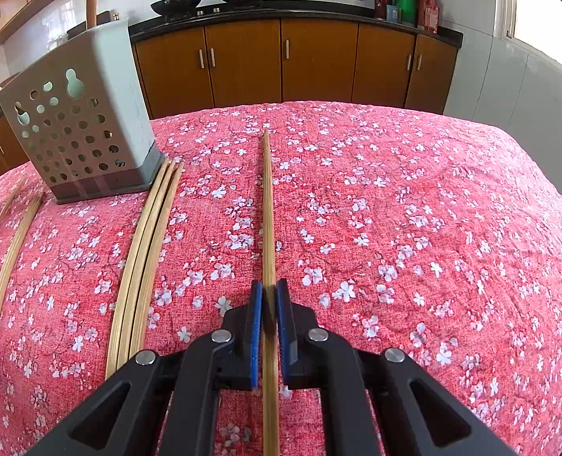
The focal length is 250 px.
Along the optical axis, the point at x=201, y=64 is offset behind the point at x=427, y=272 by 0.85 meters.
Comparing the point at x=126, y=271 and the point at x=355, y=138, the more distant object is the point at x=355, y=138.
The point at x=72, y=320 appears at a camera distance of 0.10 meters.
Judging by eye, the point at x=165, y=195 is 0.17 meters from the camera.
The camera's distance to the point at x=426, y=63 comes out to 1.03 meters.
